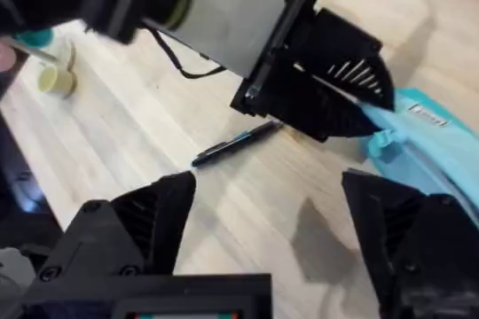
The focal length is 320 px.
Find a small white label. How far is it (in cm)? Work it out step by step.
Location: (417, 109)
Edges: (412, 106), (445, 125)
Apparent size = √((445 − 412)² + (125 − 106)²) = 38 px
Actual size ≈ 3.2 cm
Depth = focal length × actual size / apparent size = 320 × 3.2 / 38 = 26.9 cm
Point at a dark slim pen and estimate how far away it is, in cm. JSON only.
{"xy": [225, 147], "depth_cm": 41.8}
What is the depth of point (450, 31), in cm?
33.3
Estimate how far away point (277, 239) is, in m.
0.372
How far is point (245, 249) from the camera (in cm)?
38.7
